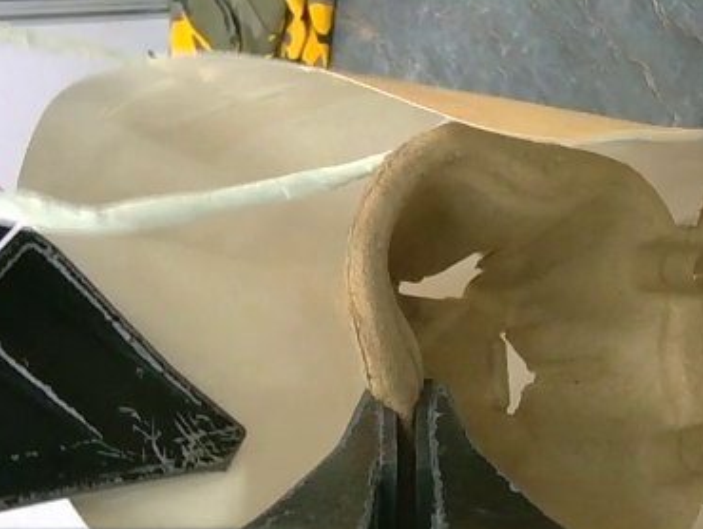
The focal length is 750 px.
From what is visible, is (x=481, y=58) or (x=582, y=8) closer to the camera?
(x=582, y=8)

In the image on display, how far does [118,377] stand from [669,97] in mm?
327

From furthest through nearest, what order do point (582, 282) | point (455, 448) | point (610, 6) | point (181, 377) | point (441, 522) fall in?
1. point (610, 6)
2. point (181, 377)
3. point (582, 282)
4. point (455, 448)
5. point (441, 522)

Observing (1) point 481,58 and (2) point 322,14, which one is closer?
(1) point 481,58

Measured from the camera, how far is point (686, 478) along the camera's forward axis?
0.547ft

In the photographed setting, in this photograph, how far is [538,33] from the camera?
45.9cm

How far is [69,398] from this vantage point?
0.587ft

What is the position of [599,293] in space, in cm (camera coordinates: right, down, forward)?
(5.9, 0.7, 17.2)

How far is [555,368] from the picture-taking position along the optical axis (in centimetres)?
17.2

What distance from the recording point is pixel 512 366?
0.17 meters

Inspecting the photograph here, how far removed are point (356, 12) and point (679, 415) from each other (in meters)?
0.52

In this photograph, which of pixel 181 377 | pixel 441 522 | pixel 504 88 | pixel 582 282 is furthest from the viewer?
pixel 504 88

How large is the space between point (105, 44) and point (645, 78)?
706mm

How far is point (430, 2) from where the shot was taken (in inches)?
21.21

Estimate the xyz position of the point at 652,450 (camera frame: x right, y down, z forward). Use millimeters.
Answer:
(71, 43, 167)

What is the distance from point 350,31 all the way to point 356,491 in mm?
582

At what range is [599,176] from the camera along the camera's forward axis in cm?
16.3

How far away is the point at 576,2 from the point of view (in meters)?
0.43

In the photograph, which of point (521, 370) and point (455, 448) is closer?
point (455, 448)

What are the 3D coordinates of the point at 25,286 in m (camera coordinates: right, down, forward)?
(-0.073, 0.005, 0.175)

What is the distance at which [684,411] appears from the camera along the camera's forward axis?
0.17 m

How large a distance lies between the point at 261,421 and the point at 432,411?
0.10 meters

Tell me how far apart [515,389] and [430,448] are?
0.07 meters
